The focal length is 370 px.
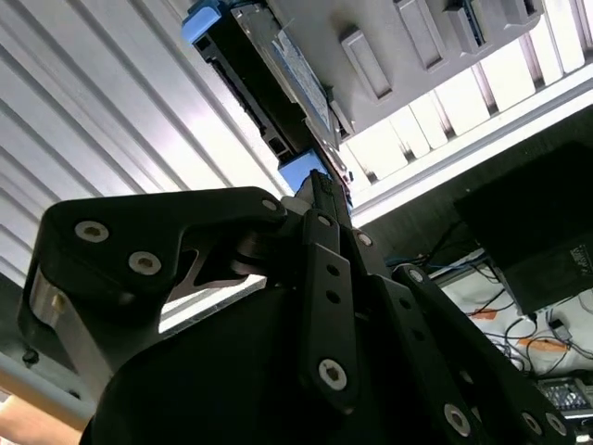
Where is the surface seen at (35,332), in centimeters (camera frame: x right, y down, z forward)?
(-6.1, 2.7, 8.5)

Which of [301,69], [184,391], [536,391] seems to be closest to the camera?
[184,391]

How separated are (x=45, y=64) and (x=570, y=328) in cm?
180.7

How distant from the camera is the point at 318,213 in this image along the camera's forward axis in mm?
126

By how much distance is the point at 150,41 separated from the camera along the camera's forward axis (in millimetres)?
293

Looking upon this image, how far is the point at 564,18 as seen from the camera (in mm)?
278

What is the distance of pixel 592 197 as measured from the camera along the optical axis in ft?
3.241

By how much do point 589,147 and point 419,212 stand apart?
533mm

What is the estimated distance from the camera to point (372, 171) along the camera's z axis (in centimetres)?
35.1

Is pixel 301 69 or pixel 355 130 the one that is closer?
pixel 301 69

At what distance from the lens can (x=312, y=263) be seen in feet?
0.308

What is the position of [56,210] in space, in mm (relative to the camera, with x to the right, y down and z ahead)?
(-50, -2, 76)

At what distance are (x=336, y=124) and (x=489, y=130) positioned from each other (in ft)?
0.515

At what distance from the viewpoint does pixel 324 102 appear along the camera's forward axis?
257mm

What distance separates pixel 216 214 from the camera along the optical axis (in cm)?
10.0

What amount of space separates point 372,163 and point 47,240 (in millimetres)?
304

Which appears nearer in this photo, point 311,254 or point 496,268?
point 311,254
